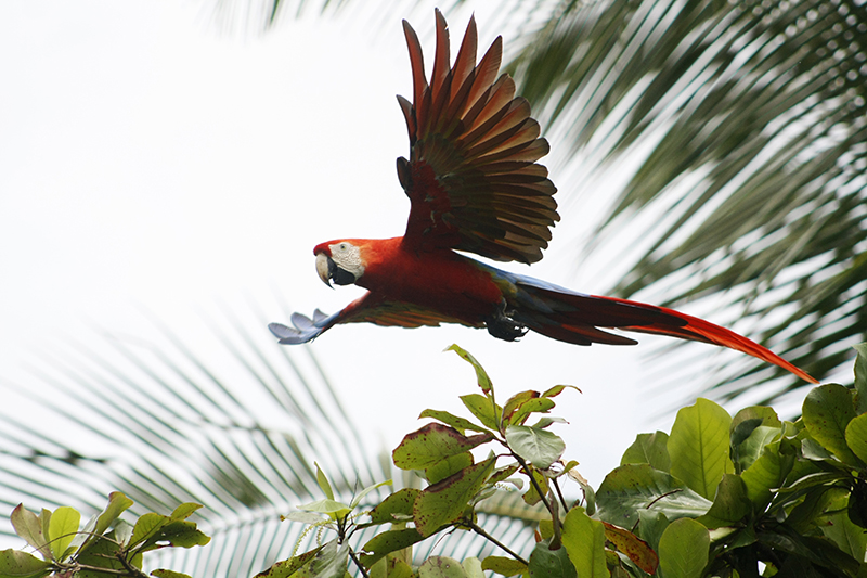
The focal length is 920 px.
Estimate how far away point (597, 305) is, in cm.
162.6
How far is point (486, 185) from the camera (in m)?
1.604
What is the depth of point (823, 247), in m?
2.176
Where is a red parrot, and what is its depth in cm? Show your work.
Location: (481, 218)
Opposite edges: (399, 101), (811, 379)
Size in the image = √((811 - 399)² + (379 - 101)²) = 497 px
Actual size ≈ 87.7 cm
Depth = focal length × actual size / size in the image = 920 × 87.7 / 497 = 162.3 cm
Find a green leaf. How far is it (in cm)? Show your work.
Location: (645, 496)
Opposite edges: (596, 493), (710, 502)
Size in the image = √((710 - 596)² + (502 - 493)²) = 114 px
Actual size ≈ 14.5 cm
Depth = focal length × actual size / size in the image = 920 × 14.5 / 114 = 117.0 cm
